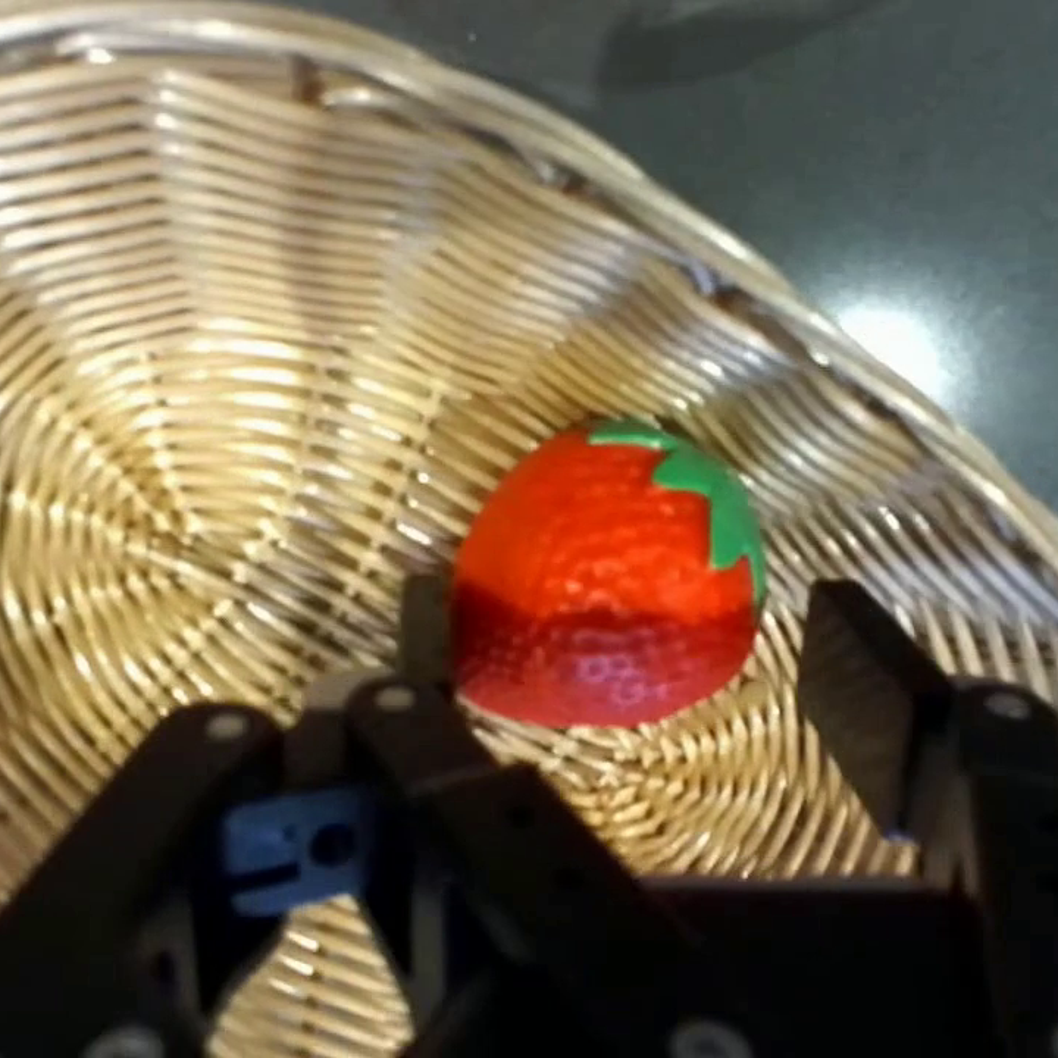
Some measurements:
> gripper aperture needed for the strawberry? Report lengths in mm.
46
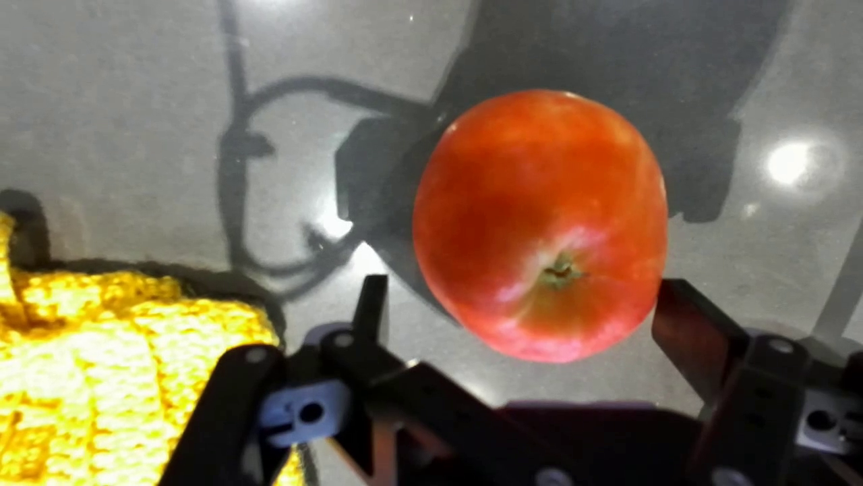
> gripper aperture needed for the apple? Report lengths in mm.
73
